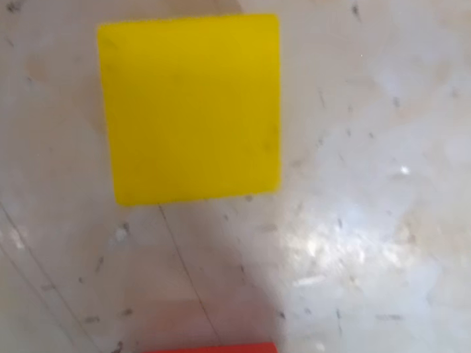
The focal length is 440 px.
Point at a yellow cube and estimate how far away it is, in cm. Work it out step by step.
Pixel: (187, 73)
Edges: (106, 114), (279, 103)
Apparent size = √((279 − 106)² + (114 − 103)²) = 173 px
Real size ≈ 2.4 cm
Depth = focal length × real size ÷ apparent size = 440 × 2.4 ÷ 173 = 6.1 cm
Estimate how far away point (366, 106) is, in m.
0.09
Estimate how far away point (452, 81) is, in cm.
9.2
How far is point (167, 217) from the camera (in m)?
0.09
